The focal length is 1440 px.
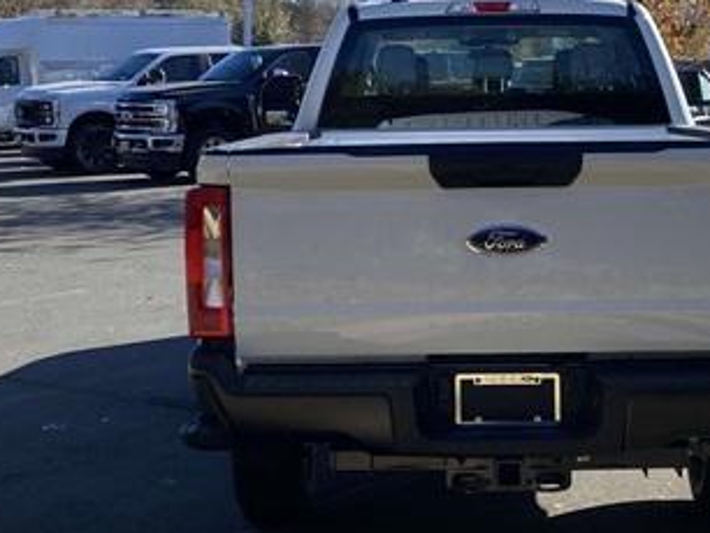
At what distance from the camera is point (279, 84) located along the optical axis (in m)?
7.90

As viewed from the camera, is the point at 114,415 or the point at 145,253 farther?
the point at 145,253

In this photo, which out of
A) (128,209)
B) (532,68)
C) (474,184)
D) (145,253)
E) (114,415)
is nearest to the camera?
(474,184)

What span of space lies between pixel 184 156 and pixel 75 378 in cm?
1208

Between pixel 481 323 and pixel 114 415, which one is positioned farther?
pixel 114 415

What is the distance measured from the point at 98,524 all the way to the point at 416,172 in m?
2.38

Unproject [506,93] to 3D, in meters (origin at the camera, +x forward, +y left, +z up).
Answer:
(6.46, -0.69, 0.78)

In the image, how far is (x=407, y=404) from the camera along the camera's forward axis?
4393mm

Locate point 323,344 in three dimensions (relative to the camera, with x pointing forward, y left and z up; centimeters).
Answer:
(450, 10, -24)

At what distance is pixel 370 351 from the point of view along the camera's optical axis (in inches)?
177

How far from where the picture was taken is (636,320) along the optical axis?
14.4ft

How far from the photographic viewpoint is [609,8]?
6.58 metres

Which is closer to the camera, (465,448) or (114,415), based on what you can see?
(465,448)

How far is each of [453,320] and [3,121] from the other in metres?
27.0

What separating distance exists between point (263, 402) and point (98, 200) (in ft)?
50.9

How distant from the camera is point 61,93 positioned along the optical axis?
920 inches

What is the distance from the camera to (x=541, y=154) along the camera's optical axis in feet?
14.2

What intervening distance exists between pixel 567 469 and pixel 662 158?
40.3 inches

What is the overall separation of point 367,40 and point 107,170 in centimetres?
1779

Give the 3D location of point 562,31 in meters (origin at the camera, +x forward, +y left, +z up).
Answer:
(6.53, -0.95, 1.08)

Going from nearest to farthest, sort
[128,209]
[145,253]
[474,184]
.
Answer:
[474,184] < [145,253] < [128,209]

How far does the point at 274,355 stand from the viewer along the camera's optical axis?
4531 millimetres

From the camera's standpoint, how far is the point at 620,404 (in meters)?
4.32
